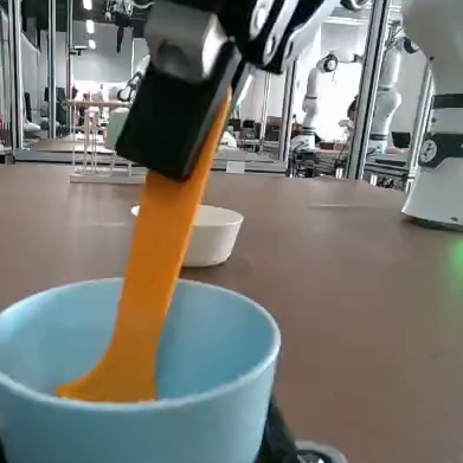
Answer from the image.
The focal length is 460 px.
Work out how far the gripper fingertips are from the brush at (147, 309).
The fingertips are 39 mm from the brush at (147, 309).
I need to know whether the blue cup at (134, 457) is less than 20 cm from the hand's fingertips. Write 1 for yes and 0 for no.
1
